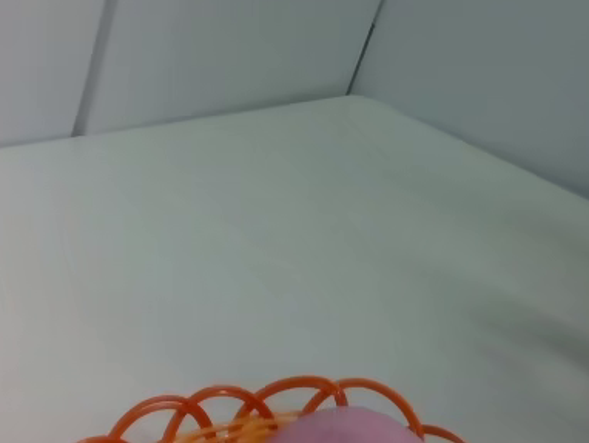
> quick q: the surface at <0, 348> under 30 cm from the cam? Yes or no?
No.
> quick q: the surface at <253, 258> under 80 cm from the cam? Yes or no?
Yes.
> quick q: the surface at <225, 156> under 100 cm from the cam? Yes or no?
Yes.
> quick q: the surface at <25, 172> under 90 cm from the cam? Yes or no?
Yes.
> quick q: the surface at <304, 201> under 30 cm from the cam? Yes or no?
No.
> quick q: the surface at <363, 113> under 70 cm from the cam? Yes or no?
No.
